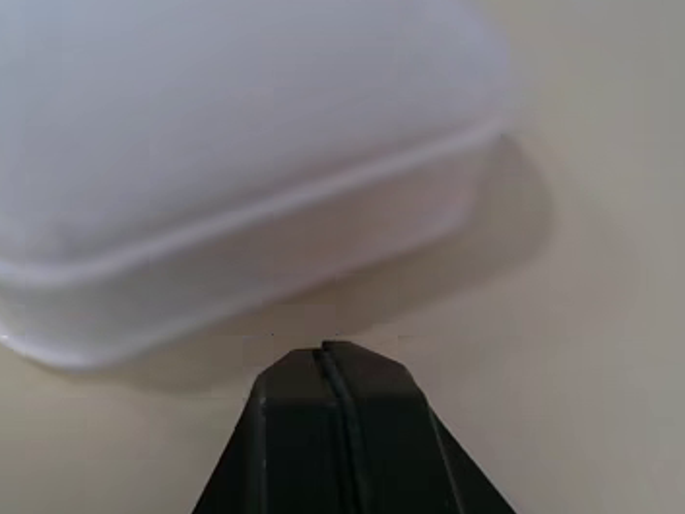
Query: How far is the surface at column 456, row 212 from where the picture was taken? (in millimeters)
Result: Somewhere near 118 mm.
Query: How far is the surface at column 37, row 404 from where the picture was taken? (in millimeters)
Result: Somewhere near 95 mm.
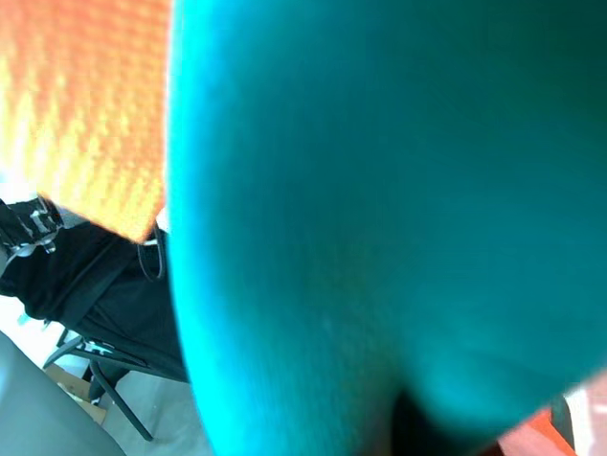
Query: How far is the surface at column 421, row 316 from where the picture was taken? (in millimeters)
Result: Somewhere near 61 mm.
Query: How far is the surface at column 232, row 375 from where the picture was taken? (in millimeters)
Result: Somewhere near 55 mm.
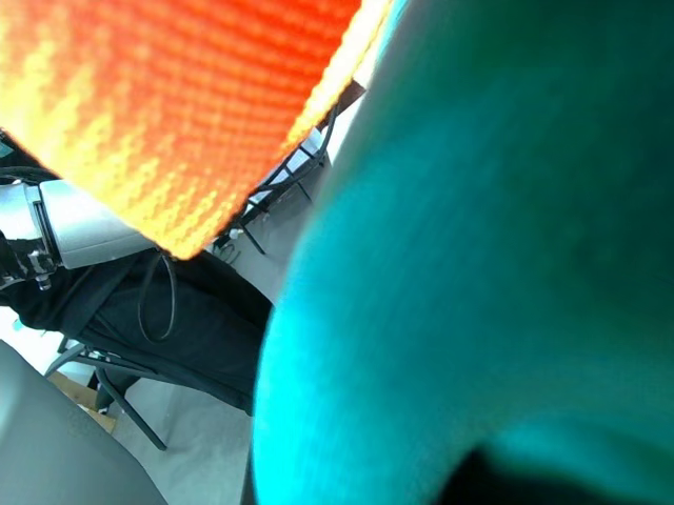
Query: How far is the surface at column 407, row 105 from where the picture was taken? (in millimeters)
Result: Somewhere near 42 mm.
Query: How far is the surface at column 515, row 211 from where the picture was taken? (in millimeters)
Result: Somewhere near 37 mm.
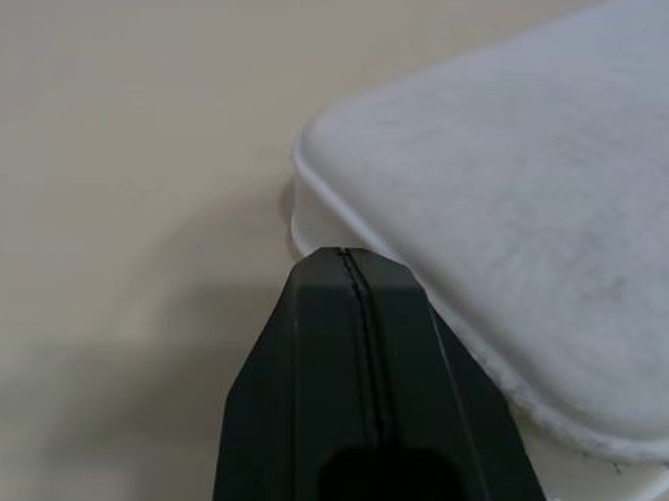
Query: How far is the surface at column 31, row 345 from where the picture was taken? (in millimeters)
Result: Somewhere near 119 mm.
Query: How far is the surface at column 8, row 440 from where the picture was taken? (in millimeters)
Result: Somewhere near 106 mm.
